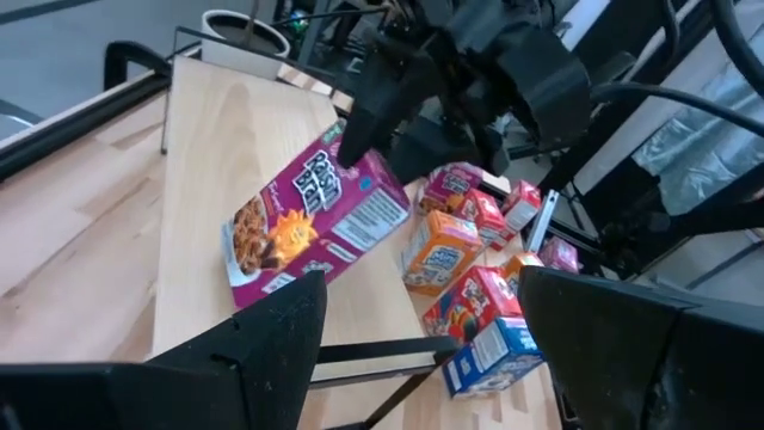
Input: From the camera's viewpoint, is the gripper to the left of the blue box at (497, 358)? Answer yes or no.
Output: Yes.
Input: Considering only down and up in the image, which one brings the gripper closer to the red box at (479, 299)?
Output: Down.
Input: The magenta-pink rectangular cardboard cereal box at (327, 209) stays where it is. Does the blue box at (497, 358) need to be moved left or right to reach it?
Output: Left.
